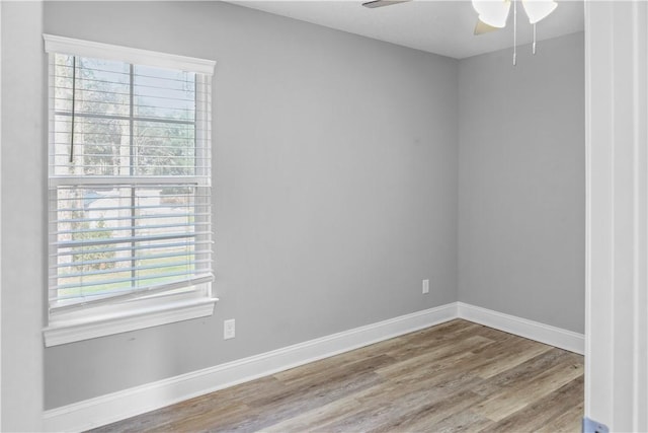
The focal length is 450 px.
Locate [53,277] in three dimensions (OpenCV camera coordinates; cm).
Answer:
(-141, 32, 235)

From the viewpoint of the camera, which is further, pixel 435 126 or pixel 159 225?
pixel 435 126

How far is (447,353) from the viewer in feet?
11.7

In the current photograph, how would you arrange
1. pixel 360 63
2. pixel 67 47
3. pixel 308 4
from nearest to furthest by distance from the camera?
pixel 67 47 < pixel 308 4 < pixel 360 63

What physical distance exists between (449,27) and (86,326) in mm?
3126

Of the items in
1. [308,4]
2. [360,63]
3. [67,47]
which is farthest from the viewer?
[360,63]

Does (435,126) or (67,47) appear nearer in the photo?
(67,47)

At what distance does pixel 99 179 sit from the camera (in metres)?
2.47

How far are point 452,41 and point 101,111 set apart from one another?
2740 mm

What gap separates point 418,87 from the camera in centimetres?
404

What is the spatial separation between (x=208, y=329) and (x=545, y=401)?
2.15 metres

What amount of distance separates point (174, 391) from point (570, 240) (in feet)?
10.3

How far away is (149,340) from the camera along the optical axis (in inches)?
105

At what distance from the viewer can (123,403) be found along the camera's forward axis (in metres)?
2.58

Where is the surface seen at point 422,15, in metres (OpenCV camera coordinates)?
(0.68, -1.38, 3.11)

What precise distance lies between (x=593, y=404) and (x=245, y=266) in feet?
8.57

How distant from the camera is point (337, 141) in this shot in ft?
11.4

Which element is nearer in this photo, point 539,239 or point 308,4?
point 308,4

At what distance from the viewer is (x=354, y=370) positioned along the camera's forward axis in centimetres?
323

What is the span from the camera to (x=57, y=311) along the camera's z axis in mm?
2363

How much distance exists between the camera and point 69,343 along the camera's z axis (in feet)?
7.90

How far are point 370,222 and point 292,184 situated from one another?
84cm

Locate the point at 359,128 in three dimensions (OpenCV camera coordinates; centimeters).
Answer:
(29, -70, 361)
